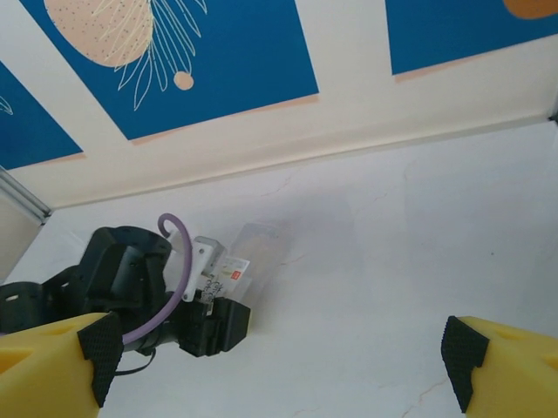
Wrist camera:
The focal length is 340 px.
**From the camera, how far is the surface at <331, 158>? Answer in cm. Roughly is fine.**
67 cm from the camera.

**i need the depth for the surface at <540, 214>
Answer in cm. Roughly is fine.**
Roughly 46 cm from the viewpoint.

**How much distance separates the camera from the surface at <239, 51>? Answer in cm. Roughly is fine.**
Somewhere near 56 cm.

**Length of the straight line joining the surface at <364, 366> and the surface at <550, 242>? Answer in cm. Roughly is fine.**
Estimated: 28 cm.

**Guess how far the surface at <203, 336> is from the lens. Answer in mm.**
I'd estimate 378 mm.

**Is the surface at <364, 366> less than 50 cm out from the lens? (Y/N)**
Y

